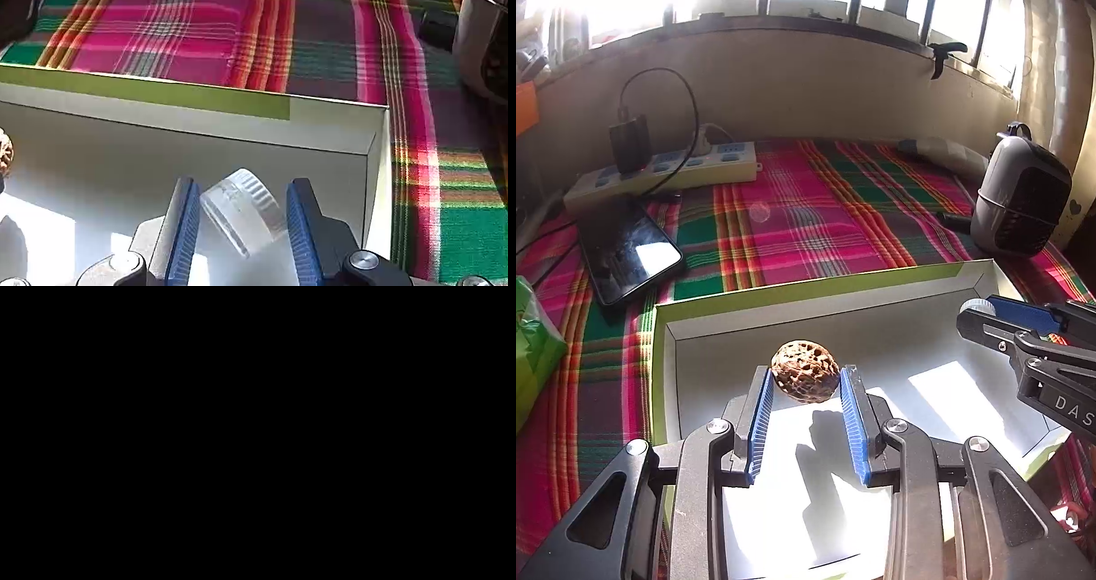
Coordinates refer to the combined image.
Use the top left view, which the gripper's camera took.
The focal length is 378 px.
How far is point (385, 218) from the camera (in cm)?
10.7
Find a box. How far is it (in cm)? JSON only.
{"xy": [180, 137], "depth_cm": 17.3}
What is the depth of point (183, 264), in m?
0.09
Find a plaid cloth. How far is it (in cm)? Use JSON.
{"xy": [334, 2], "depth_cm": 23.2}
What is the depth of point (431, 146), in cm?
16.0
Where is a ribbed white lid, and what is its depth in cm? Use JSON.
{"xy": [242, 209], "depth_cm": 11.1}
